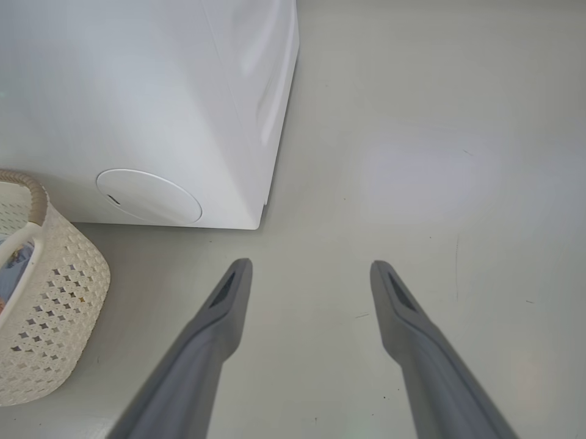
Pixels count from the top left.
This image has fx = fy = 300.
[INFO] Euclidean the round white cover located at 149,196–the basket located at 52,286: 0.12m.
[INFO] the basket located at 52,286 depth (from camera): 0.28m.
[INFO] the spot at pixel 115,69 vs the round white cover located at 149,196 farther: The round white cover located at 149,196.
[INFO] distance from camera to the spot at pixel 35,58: 0.18m.
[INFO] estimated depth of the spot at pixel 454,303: 0.31m.
